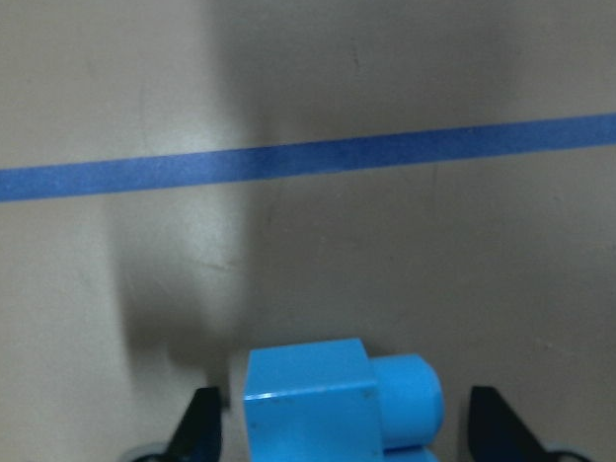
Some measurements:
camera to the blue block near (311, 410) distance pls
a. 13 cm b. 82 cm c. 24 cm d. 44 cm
a
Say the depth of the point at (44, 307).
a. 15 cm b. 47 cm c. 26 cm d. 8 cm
a
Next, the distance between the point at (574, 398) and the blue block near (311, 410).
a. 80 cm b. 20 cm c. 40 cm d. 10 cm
d
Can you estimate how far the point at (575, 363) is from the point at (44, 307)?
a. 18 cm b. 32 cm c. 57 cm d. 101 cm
a
